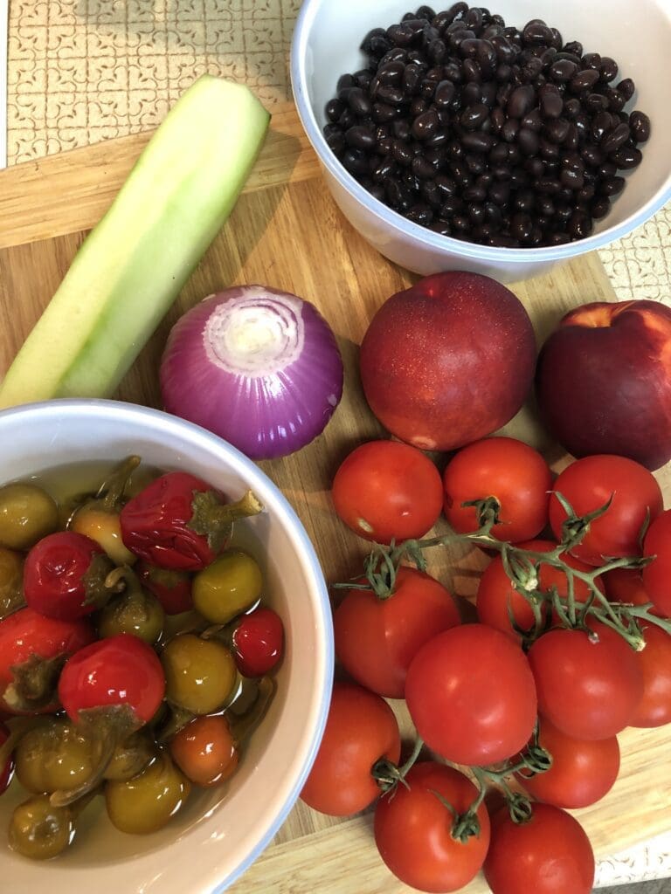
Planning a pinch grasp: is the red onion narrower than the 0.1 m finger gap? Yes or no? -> yes
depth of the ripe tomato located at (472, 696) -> 0.387 m
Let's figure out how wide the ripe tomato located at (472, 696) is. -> 0.049 m
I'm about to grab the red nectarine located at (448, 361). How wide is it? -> 0.068 m
